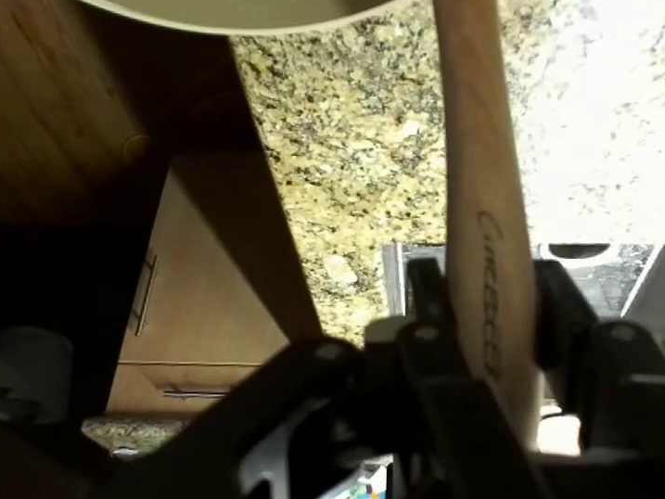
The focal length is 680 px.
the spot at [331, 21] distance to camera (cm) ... 26
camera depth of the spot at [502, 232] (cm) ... 15
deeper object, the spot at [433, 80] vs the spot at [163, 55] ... spot at [163, 55]
